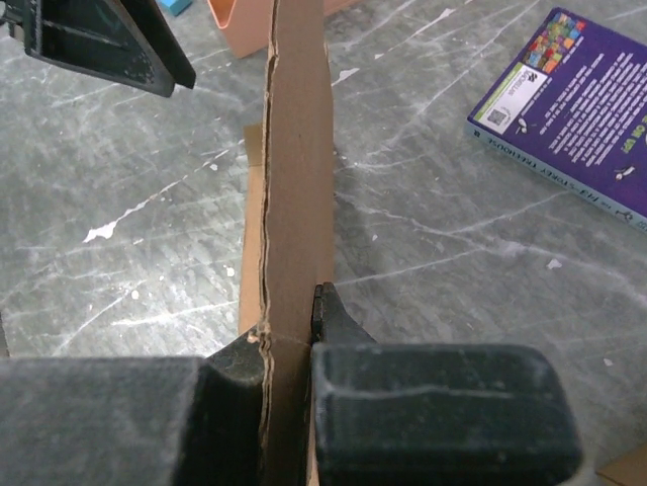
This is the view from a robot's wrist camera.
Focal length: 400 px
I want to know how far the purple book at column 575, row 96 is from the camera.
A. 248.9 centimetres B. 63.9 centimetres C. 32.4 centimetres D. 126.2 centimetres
C.
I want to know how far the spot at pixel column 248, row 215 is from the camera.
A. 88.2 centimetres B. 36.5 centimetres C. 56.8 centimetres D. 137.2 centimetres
B.
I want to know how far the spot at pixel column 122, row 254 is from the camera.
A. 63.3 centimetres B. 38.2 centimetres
B.
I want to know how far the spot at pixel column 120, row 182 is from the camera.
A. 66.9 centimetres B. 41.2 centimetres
B.
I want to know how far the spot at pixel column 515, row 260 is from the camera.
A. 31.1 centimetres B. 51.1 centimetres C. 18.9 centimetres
A.
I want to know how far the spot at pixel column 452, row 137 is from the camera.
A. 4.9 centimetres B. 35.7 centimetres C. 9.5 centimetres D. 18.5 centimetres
B.
